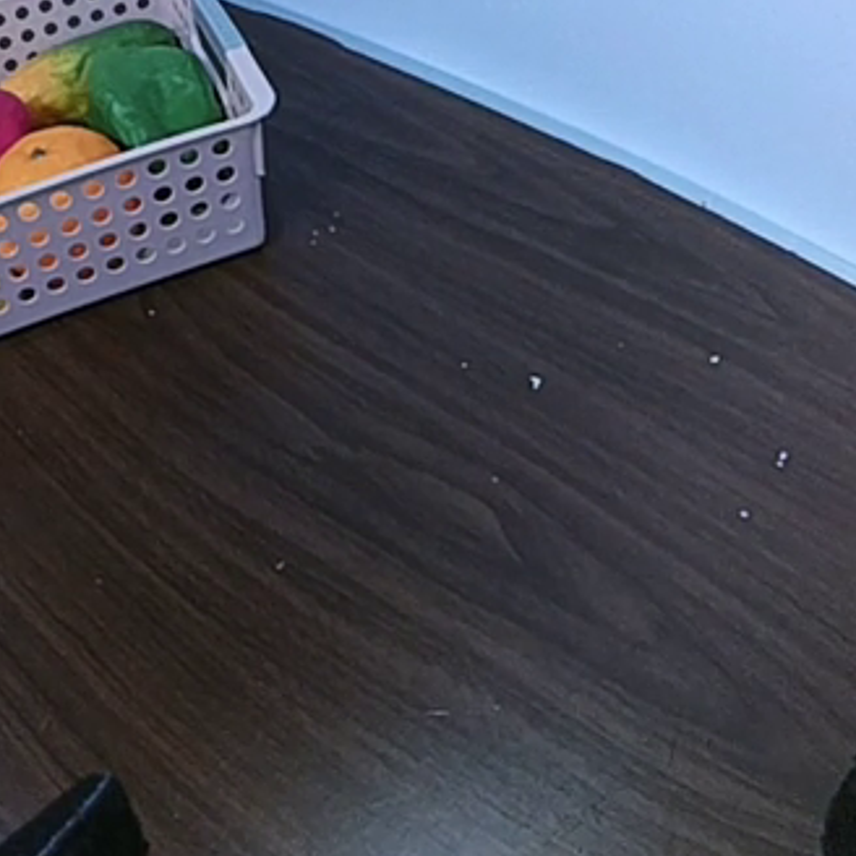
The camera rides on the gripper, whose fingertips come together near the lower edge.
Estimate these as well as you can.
whats the distance gripper tips -> the basket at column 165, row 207
(Unit: cm) Leave out the unit. Answer: 34.0
